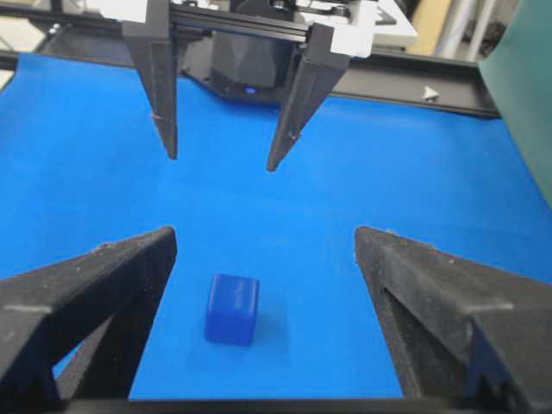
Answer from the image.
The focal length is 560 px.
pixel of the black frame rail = (x=397, y=84)
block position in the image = (x=231, y=310)
